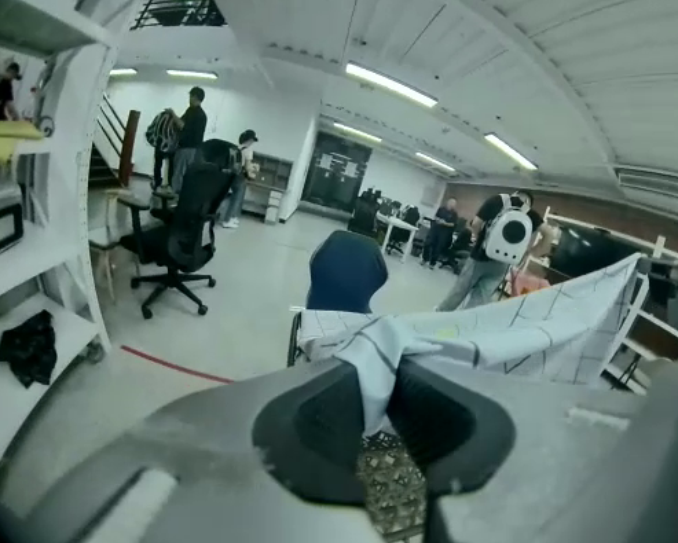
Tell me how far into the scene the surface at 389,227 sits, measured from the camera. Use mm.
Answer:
about 3612 mm
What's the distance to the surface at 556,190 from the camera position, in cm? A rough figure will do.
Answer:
about 250 cm
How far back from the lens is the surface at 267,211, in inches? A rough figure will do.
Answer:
about 150 in
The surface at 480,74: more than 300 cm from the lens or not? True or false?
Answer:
false
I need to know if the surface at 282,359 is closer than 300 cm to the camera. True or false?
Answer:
true
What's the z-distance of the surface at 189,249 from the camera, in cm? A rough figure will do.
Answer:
about 115 cm
